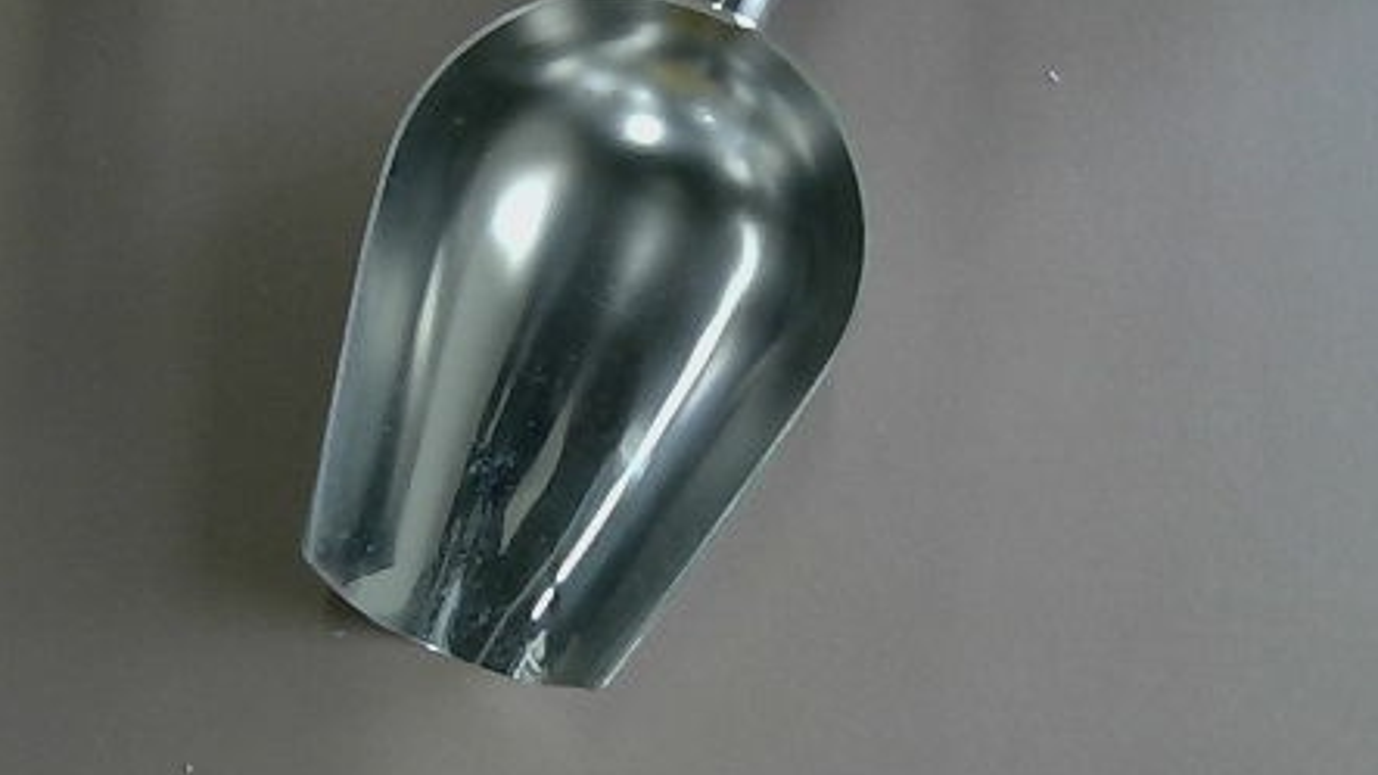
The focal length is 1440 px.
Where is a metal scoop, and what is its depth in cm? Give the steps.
Location: (614, 247)
Edges: (443, 67), (859, 206)
Apparent span = √((859 - 443)² + (206 - 67)²) = 439 px
True span ≈ 8.8 cm
Depth = focal length × true span / apparent span = 1440 × 8.8 / 439 = 28.9 cm
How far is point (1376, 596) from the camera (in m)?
0.331
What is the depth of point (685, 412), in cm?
29.9
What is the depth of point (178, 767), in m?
0.316
